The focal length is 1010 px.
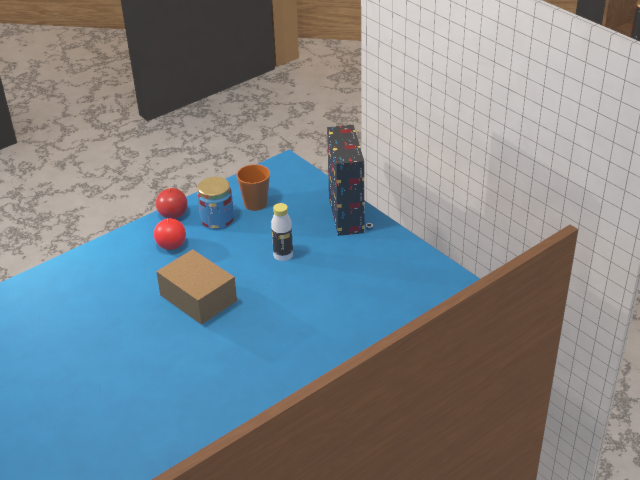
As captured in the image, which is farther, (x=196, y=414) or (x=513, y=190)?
(x=513, y=190)

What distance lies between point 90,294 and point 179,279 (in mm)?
218

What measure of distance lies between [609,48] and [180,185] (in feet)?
7.917

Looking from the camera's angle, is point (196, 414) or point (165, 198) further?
point (165, 198)

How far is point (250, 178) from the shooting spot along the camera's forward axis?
239.1 cm

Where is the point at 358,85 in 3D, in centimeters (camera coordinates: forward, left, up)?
(467.6, -17.9, 71.9)

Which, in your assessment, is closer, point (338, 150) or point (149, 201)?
point (338, 150)

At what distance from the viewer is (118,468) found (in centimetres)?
179.1

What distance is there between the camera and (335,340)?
2.030 metres

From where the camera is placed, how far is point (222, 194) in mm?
2273

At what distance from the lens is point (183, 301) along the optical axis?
2084 mm

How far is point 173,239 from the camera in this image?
223.3cm

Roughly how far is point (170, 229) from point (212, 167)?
6.464ft

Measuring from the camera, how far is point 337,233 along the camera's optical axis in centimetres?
229.8

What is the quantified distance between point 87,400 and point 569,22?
1203 millimetres

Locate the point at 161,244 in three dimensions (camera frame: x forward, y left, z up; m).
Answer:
(2.241, 0.353, -0.010)

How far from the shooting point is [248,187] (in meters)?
2.327
